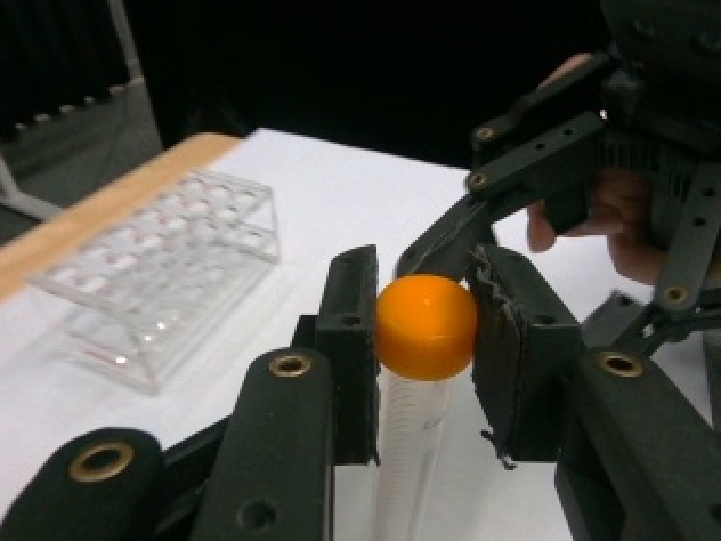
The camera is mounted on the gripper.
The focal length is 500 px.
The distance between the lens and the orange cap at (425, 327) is 8.7cm.
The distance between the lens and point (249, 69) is 133.1cm.
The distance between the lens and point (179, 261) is 32.1cm.
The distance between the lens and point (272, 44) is 121.7cm.
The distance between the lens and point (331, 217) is 48.2cm.
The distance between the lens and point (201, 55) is 137.0cm.
